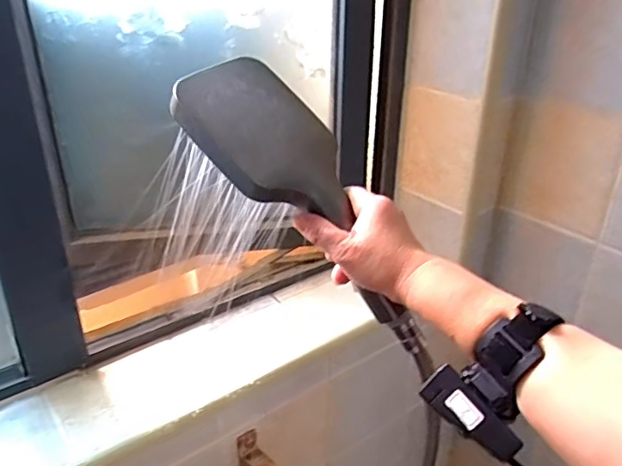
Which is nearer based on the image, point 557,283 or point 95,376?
point 95,376

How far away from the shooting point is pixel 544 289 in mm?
770

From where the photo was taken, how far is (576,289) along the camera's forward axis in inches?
28.66

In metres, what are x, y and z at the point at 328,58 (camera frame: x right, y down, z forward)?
(0.022, -0.230, 0.732)

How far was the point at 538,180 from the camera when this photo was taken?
712mm

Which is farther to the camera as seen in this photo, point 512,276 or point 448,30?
point 512,276

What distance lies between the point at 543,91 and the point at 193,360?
0.513m

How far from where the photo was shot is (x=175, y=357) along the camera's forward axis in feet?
2.062

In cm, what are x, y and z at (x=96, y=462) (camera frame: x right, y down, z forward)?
(-20.3, 21.7, 51.6)

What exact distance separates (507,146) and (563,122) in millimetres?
83

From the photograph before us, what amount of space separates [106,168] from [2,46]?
0.308 m

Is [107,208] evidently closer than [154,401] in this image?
No

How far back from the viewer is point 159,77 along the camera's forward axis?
2.337ft

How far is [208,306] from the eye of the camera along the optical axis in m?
0.690

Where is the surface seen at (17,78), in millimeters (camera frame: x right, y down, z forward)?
(-249, -131, 459)

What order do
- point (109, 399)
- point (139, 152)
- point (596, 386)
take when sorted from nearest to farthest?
point (596, 386) < point (109, 399) < point (139, 152)

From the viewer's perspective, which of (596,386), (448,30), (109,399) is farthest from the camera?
(448,30)

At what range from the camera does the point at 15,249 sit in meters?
0.508

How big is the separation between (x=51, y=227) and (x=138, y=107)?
255 mm

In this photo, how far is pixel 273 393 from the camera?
0.619m

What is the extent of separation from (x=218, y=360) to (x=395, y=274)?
29.6 centimetres

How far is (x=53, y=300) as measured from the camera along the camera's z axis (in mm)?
551

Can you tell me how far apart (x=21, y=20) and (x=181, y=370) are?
0.465 meters
